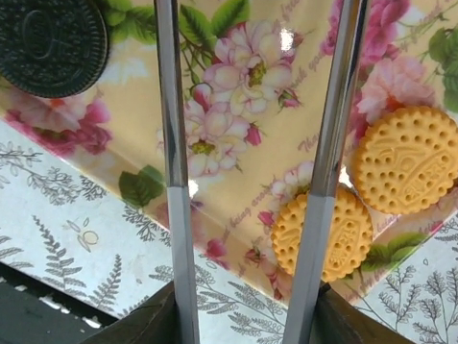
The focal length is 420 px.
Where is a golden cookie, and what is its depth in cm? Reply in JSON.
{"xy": [407, 158], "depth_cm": 17.7}
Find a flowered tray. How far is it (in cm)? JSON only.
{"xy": [434, 57], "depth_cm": 16.8}
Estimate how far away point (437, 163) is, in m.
0.179
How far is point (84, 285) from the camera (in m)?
0.219
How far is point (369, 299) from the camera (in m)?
0.229
